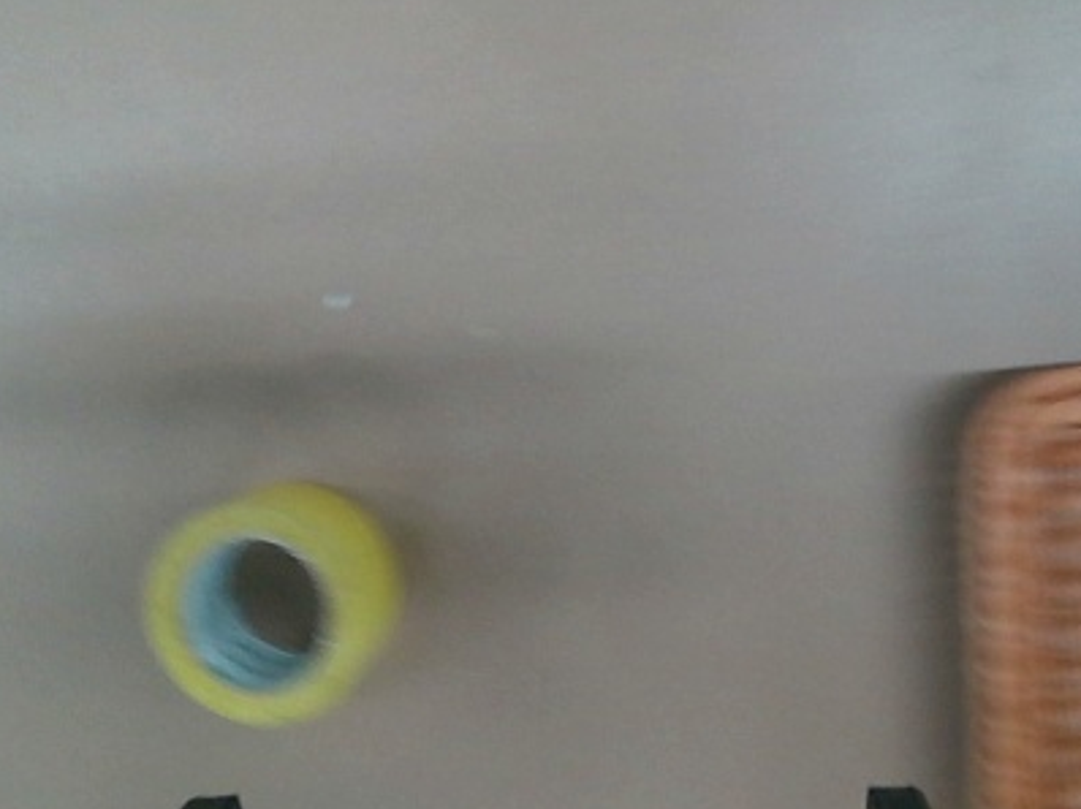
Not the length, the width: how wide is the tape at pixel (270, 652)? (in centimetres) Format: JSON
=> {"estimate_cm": 12.0}
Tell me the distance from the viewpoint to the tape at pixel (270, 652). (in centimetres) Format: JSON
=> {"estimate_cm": 53.0}
